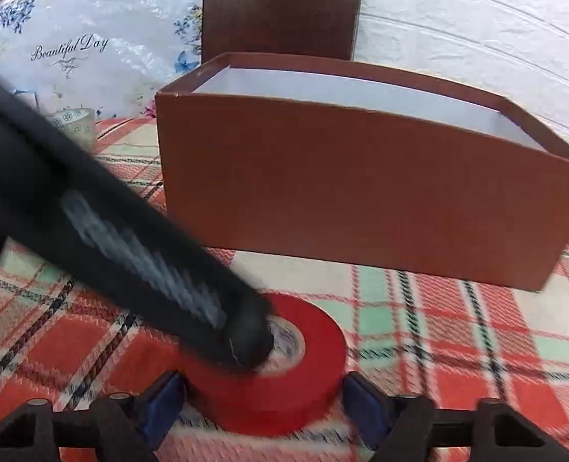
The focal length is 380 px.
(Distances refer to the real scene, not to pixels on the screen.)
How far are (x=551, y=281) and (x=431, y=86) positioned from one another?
211 mm

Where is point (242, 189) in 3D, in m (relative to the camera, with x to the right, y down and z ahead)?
(-0.025, -0.025, 0.226)

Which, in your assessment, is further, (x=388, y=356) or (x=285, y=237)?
(x=285, y=237)

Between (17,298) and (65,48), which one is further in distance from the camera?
(65,48)

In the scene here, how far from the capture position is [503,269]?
22.9 cm

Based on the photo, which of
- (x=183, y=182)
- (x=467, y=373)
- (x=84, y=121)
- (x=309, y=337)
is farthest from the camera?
(x=84, y=121)

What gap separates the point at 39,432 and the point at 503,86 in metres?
0.60

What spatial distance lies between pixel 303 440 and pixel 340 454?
0.050 feet

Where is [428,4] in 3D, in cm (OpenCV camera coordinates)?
(19.6, -31.7, 42.2)

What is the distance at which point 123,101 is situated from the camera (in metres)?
0.53

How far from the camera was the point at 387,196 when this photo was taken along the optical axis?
0.21 m

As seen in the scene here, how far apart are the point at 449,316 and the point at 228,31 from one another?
1.475ft

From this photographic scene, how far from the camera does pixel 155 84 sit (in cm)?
51.0

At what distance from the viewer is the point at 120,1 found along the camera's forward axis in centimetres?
45.1

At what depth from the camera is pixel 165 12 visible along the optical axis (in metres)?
0.46

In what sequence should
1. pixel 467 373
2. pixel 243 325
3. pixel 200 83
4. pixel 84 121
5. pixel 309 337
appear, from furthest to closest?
1. pixel 84 121
2. pixel 200 83
3. pixel 467 373
4. pixel 309 337
5. pixel 243 325

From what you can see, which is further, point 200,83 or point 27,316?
point 200,83

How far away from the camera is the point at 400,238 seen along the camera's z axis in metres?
0.23

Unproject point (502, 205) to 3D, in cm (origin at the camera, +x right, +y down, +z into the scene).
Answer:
(13.2, -2.0, 20.2)

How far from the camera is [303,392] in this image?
11.8 cm

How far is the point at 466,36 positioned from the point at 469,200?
373 millimetres

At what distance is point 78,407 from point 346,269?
172mm

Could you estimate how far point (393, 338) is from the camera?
18.3cm
